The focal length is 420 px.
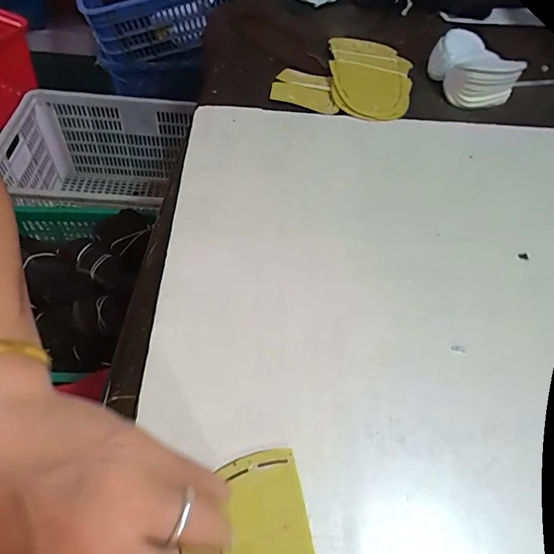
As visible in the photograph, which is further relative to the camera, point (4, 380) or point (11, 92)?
point (11, 92)

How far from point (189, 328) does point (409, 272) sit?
0.182 metres

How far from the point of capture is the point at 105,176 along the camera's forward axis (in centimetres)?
145.1

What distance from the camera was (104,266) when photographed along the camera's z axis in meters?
0.922

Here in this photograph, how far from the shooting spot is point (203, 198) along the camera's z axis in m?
0.384

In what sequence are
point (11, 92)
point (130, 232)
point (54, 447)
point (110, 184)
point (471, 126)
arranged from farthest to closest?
point (11, 92)
point (110, 184)
point (130, 232)
point (471, 126)
point (54, 447)

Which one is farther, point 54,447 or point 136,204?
point 136,204

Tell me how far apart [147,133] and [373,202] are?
1.143 meters

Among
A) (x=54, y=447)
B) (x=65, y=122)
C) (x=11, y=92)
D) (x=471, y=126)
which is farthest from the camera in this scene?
(x=11, y=92)

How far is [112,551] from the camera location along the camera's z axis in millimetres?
162

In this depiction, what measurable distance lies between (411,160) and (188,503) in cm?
41.1

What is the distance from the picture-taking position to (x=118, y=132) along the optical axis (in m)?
1.333

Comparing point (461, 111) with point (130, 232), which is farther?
point (130, 232)

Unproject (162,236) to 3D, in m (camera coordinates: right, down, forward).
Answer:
(-0.098, -0.034, 0.353)

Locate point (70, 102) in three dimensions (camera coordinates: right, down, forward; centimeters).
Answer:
(-62.5, -52.7, 125.7)

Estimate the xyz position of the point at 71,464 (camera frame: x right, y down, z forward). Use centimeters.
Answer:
(-8.3, 7.6, 16.8)

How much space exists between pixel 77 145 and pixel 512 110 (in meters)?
1.300

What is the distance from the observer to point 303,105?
48.8 cm

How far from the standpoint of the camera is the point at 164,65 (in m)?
1.445

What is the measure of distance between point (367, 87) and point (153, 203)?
62.4 cm

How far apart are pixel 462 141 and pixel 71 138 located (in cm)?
127.5

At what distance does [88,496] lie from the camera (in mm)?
166

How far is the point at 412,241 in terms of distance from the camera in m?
0.360
